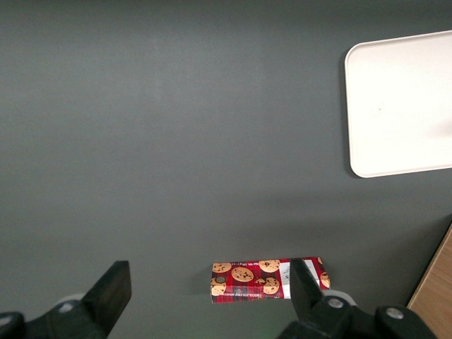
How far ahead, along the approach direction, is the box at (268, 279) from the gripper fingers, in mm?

That'd be 367 millimetres.

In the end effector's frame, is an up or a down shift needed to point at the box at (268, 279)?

Move the gripper down.

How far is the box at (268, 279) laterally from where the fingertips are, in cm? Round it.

Should be 10 centimetres to the right.

